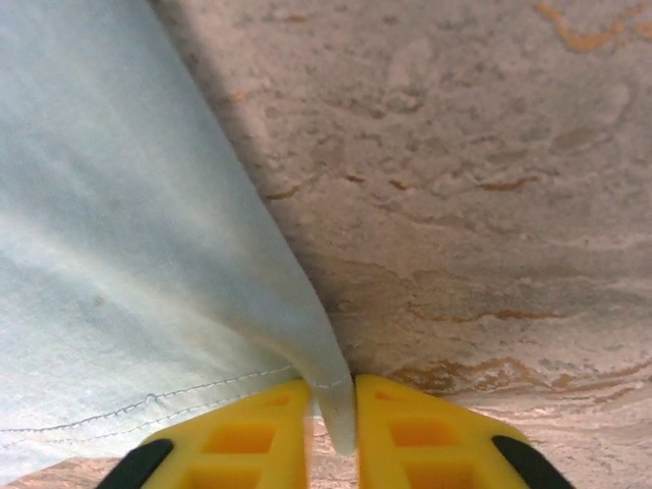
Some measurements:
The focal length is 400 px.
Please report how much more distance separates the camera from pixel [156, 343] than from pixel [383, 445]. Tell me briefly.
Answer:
Looks like 30 millimeters.
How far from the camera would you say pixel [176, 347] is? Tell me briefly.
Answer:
91 millimeters from the camera.
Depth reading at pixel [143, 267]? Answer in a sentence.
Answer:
It's 76 millimeters away.
